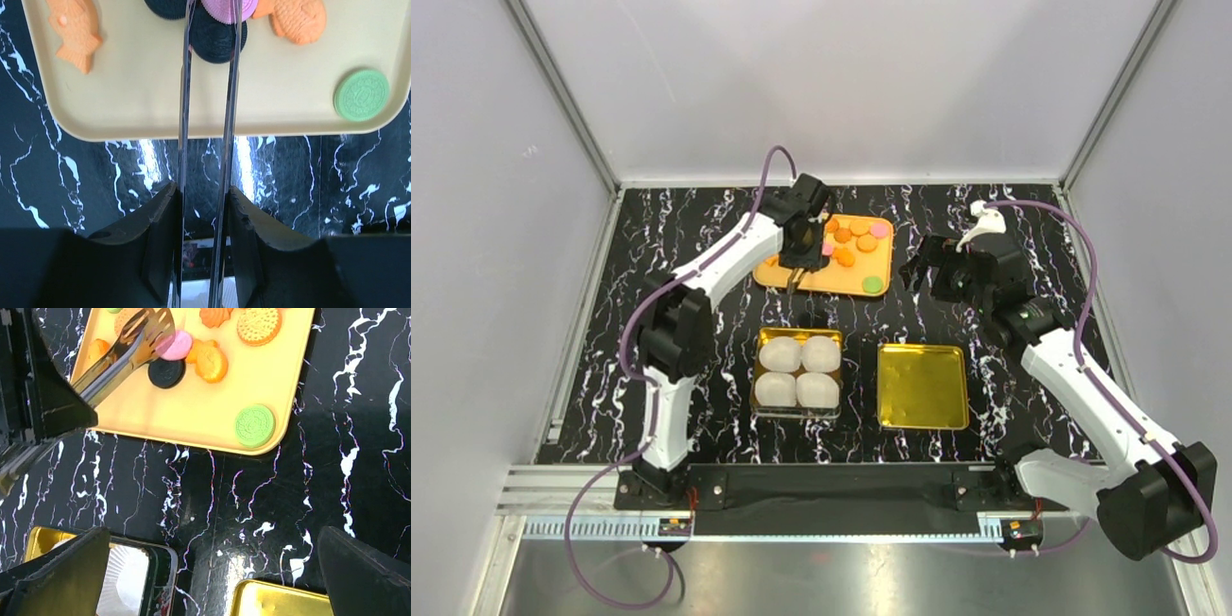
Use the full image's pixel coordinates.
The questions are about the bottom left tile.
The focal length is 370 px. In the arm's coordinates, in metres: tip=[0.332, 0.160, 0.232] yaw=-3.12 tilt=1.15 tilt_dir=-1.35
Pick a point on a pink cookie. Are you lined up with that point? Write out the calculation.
Pink cookie: at (177, 344)
Where the gripper would land, going straight down: (313, 558)
Gap right in the picture: about -0.130 m
Gap up in the picture: about 0.243 m
Picture right, in the arm's axes = (cos(yaw), sin(yaw)) = (cos(-3.12), sin(-3.12)) = (-1.000, -0.022)
Picture up, in the arm's axes = (-sin(yaw), cos(yaw)) = (0.022, -1.000)
Move = gap right * picture right + gap up * picture up = -0.130 * (-1.000, -0.022) + 0.243 * (0.022, -1.000) = (0.135, -0.240) m
Goal = tip + move = (0.332, 0.160) + (0.135, -0.240) = (0.467, -0.080) m
Length of the move = sqrt(0.135^2 + (-0.240)^2) = 0.275 m
Lined up (within 0.02 m)? 0.275 >= 0.02, so no
